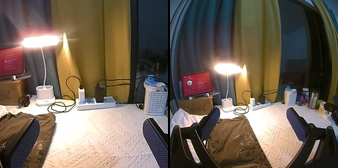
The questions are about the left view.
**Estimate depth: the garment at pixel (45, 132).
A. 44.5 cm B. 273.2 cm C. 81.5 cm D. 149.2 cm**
A

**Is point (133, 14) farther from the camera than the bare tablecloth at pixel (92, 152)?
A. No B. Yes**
B

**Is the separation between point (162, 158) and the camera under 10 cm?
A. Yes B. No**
A

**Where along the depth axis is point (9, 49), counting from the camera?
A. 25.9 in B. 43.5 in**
A

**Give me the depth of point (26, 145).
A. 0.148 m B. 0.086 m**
B

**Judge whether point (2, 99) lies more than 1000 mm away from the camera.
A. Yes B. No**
B

